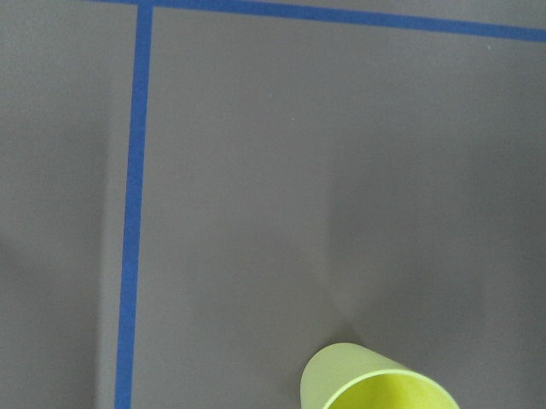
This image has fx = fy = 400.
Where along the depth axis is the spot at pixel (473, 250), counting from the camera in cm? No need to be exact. Roughly 28 cm
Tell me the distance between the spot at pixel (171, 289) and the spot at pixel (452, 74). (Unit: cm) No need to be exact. Roughly 24 cm
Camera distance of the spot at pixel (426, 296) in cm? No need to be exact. Roughly 27 cm
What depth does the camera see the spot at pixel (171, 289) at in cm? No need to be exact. Roughly 26 cm
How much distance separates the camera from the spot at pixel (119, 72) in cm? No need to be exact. Roughly 26 cm
